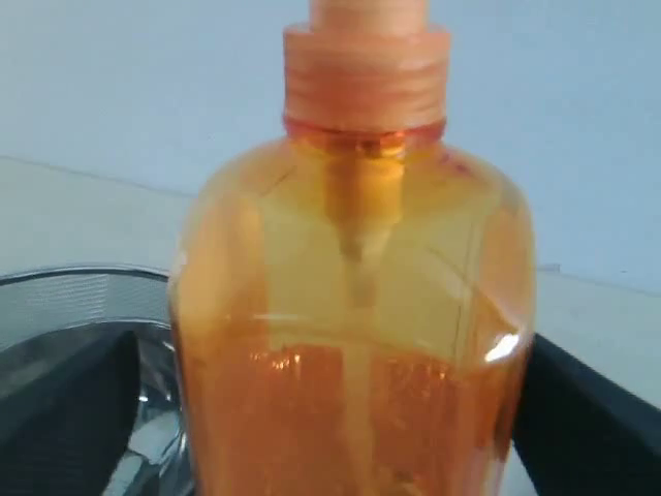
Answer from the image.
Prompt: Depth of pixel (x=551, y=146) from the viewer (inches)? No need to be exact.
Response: Approximately 17 inches

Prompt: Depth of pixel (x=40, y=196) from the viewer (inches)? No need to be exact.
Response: Approximately 24 inches

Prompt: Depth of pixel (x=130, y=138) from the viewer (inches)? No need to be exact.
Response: Approximately 24 inches

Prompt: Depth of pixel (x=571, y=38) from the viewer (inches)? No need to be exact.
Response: Approximately 15 inches

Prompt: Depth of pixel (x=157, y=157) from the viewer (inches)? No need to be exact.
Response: Approximately 24 inches

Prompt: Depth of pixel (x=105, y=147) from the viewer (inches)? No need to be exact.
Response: Approximately 25 inches

